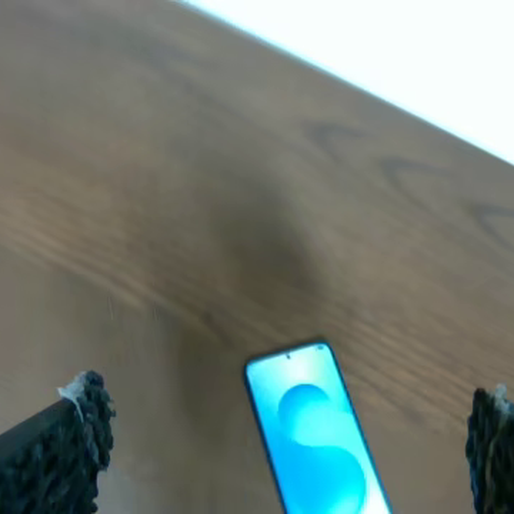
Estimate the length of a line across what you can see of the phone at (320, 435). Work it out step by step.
Actual size: about 7.3 cm
Opposite edges: (267, 453), (358, 423)
Size in pixels = sqrt((358 - 267)^2 + (453 - 423)^2) = 96 px
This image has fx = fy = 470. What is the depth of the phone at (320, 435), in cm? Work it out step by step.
Distance from the camera = focal length * actual size / size in pixels = 470 * 7.3 / 96 = 35.7 cm
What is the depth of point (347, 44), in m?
0.51
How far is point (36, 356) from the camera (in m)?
0.32
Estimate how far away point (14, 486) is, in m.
0.07
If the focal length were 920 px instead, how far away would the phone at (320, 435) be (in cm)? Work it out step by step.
Distance from the camera = focal length * actual size / size in pixels = 920 * 7.3 / 96 = 70.0 cm
